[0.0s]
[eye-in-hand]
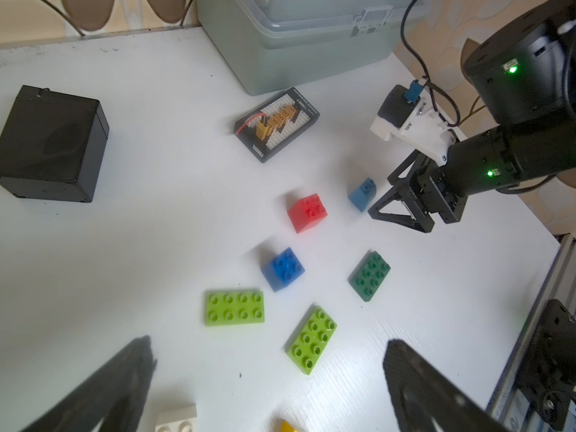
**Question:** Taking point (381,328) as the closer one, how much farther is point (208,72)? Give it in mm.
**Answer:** approx. 57 millimeters

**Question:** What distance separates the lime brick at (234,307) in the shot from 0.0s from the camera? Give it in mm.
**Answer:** approx. 258 millimeters

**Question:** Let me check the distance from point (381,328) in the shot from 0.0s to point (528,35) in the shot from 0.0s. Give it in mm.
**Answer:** approx. 298 millimeters

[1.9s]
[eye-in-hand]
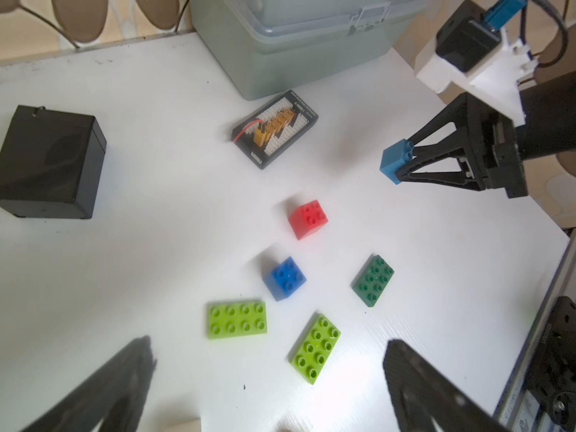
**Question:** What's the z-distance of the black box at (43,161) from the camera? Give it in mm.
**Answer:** approx. 213 millimeters

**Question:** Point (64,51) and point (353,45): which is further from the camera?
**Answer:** point (353,45)

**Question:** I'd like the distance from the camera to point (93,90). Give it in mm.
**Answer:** approx. 305 millimeters

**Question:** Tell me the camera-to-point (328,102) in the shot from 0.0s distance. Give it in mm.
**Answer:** approx. 459 millimeters

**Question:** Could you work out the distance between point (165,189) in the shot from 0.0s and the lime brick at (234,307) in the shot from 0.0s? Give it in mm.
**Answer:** approx. 157 millimeters

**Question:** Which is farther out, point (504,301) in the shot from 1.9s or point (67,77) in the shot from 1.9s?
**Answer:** point (504,301) in the shot from 1.9s

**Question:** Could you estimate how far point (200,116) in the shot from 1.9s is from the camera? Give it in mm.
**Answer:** approx. 348 millimeters

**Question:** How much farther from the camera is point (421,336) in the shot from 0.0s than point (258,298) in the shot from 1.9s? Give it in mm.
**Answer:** 60 millimeters

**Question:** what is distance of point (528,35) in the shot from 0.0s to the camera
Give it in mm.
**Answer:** approx. 192 millimeters

